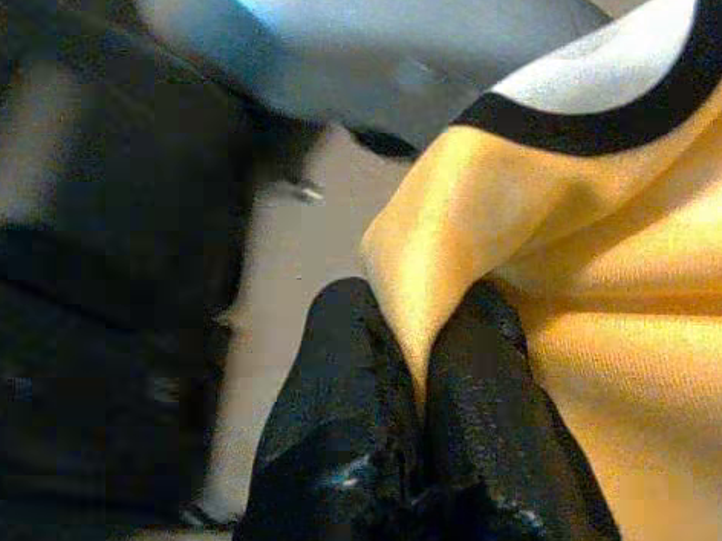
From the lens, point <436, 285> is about 72 millimetres away.
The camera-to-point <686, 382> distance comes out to 80 millimetres.
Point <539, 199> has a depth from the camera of 77 millimetres.
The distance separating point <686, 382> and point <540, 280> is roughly 22 millimetres.
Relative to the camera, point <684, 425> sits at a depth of 81 millimetres.
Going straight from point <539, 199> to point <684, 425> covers 35 millimetres.
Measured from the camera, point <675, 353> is 81 millimetres away.
